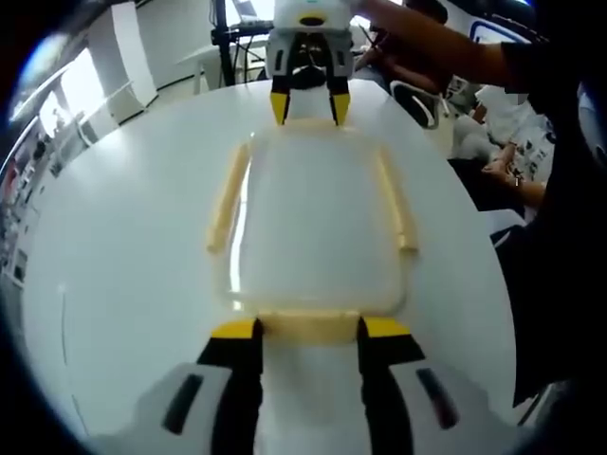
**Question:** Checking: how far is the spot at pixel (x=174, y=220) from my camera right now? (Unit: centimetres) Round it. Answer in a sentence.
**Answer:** From the lens, the spot at pixel (x=174, y=220) is about 16 centimetres away.

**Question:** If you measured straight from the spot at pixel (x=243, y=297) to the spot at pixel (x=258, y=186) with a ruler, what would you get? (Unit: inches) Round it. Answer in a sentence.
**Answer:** The spot at pixel (x=243, y=297) and the spot at pixel (x=258, y=186) are 4 inches apart.

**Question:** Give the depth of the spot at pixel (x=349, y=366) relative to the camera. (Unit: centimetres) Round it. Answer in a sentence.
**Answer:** From where the picture was taken, the spot at pixel (x=349, y=366) is about 11 centimetres away.

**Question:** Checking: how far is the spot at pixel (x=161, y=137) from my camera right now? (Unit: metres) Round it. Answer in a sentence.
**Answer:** In camera coordinates, the spot at pixel (x=161, y=137) has a depth of 0.25 metres.

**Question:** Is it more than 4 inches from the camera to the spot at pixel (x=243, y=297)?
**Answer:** Yes.

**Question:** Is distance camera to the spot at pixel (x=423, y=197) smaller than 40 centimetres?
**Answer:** Yes.

